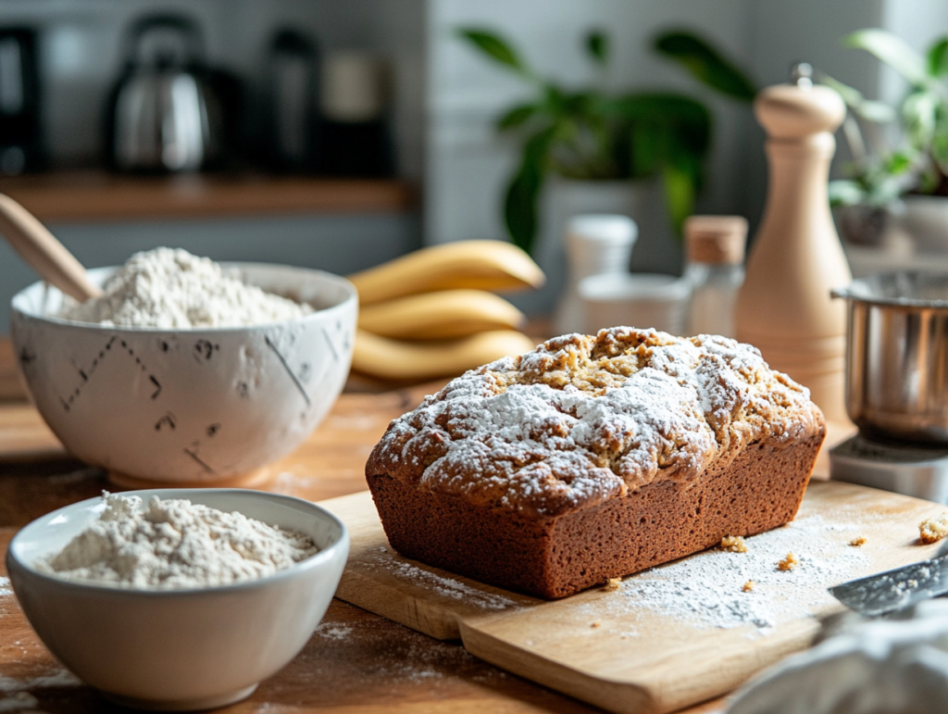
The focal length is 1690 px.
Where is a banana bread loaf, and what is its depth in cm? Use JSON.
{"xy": [593, 460], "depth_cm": 84.4}
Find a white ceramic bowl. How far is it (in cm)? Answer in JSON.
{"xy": [190, 380], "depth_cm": 93.8}
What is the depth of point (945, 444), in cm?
98.1
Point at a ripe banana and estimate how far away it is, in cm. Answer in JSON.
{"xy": [449, 271], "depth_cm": 124.6}
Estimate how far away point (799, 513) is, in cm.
94.4
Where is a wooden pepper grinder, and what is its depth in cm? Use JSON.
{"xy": [797, 246], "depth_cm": 109.4}
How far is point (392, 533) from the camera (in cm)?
89.2
